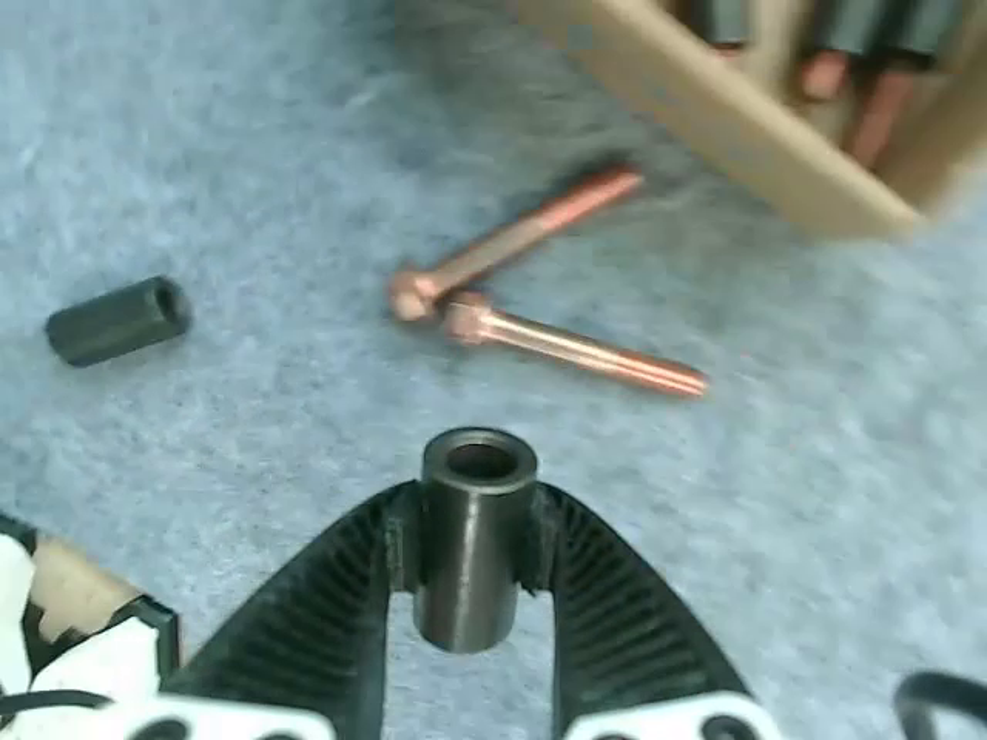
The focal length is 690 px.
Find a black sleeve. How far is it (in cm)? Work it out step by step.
Pixel: (474, 543)
Endpoints: (471, 427), (471, 652)
Span in pixels = 652 − 427 = 225 px
Physical span ≈ 3.9 cm
Distance from the camera = focal length × physical span / span in pixels = 690 × 3.9 / 225 = 12.0 cm
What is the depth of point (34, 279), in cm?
20.8
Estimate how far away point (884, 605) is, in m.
0.205
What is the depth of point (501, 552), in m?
0.115
